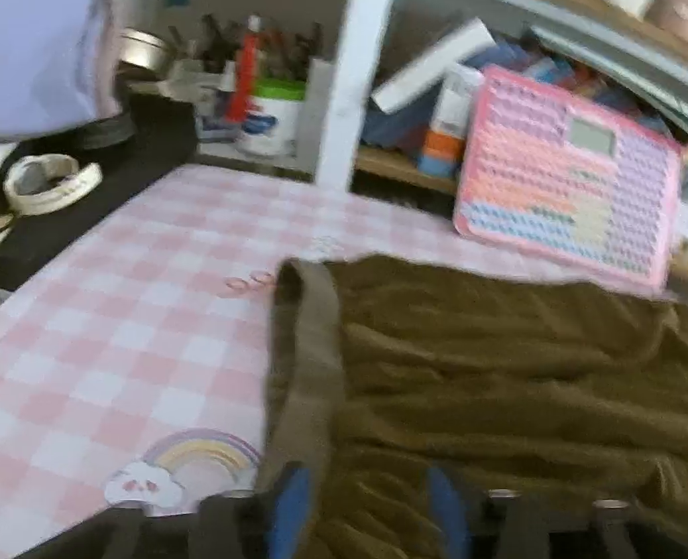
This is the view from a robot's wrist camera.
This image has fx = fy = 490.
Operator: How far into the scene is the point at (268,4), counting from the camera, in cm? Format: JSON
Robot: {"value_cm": 76.2}
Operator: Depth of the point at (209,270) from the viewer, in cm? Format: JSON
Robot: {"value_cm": 39.2}
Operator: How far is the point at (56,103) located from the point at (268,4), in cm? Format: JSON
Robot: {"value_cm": 50.1}
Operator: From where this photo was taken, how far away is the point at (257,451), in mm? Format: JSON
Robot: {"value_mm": 247}
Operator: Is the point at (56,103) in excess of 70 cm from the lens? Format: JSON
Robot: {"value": false}
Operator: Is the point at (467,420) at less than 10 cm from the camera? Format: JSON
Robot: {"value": false}
